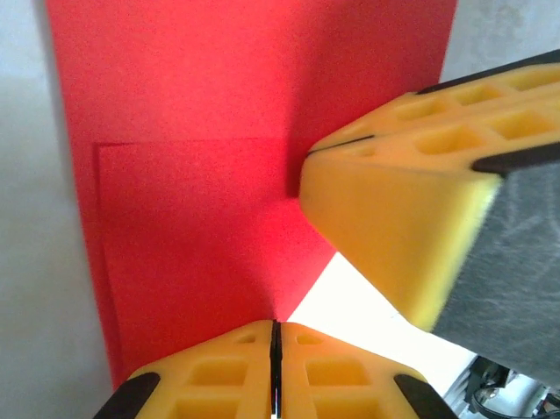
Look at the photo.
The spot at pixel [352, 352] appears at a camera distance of 7.2 centimeters.
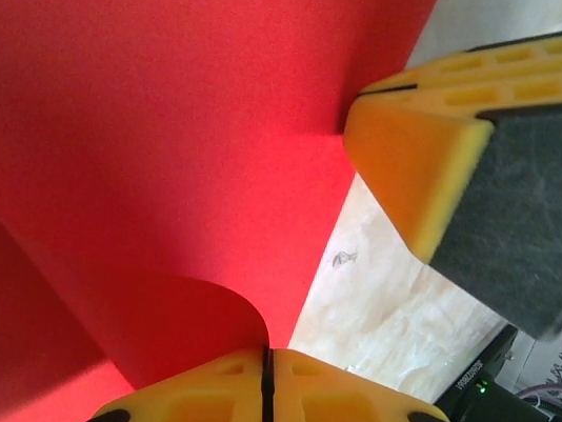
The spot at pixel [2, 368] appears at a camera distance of 7.5 centimeters.
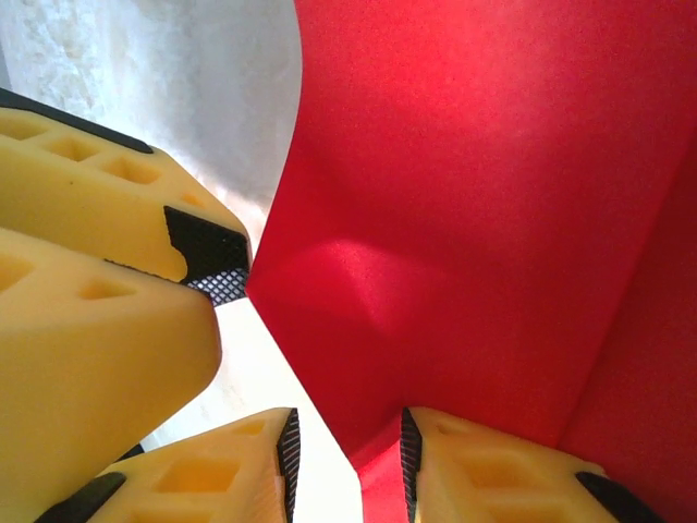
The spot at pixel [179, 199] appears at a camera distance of 8.4 centimeters.
